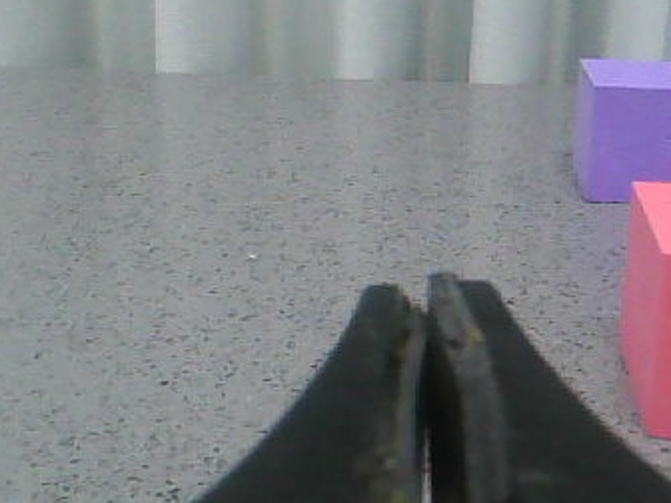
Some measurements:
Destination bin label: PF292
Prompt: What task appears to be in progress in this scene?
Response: The specific task is not certain, but the scene is consistent with a gripper being used to handle coloured blocks on a speckled surface.

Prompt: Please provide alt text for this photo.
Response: A dark gripper is positioned over a grey speckled surface, with a purple block and a red-pink block partly visible at the right edge.

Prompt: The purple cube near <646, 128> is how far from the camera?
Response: ~45.9 centimetres

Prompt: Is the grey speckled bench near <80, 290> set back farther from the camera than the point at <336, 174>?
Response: no

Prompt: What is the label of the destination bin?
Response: The destination bin label is PF292.

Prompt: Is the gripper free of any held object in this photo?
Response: Yes, the gripper does not appear to be holding anything.

